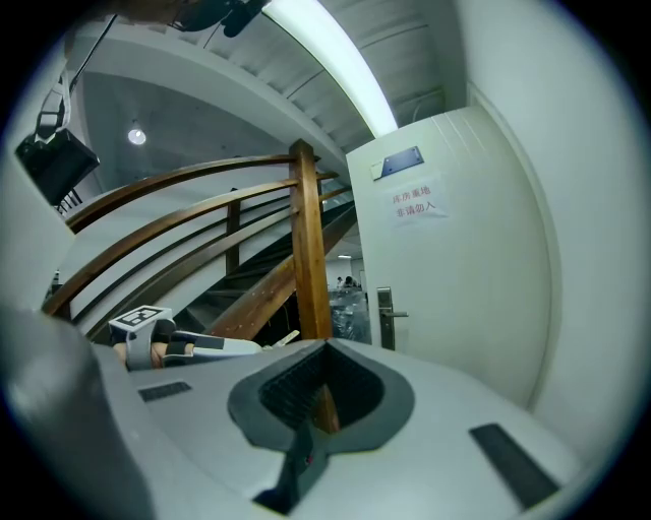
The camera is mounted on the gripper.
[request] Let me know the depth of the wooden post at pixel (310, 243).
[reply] Looks like 0.924 meters.
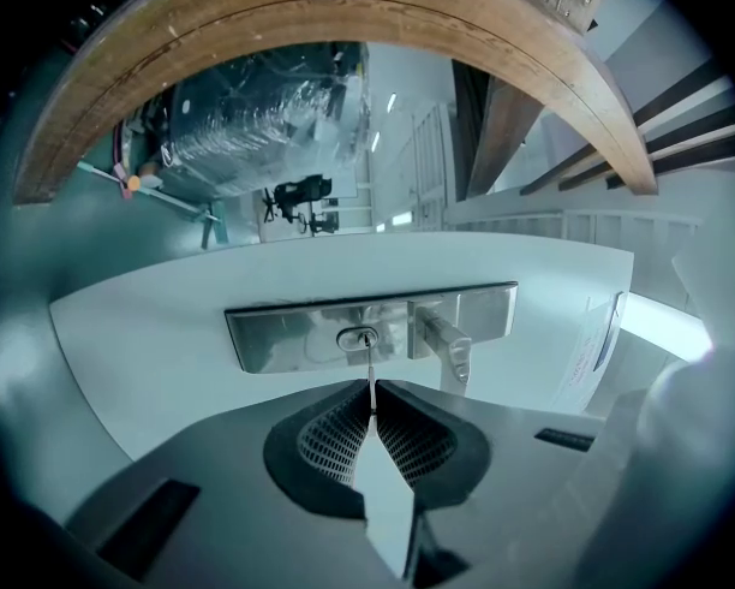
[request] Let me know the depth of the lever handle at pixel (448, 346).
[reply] Looks like 0.139 meters.
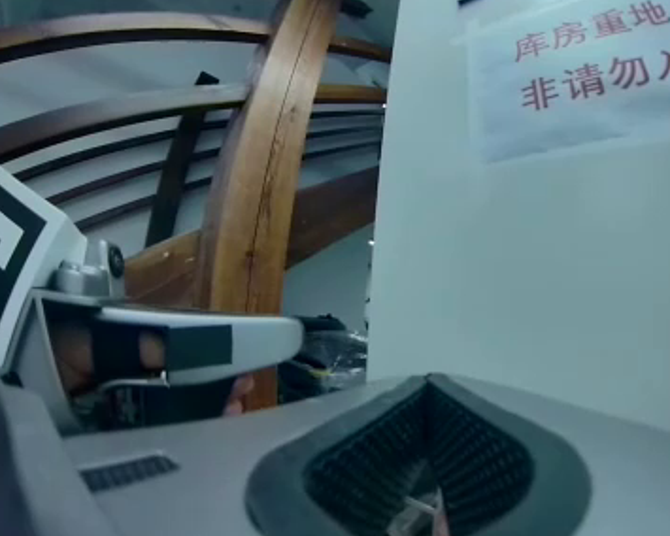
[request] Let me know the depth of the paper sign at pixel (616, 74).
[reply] Looks like 0.138 meters.
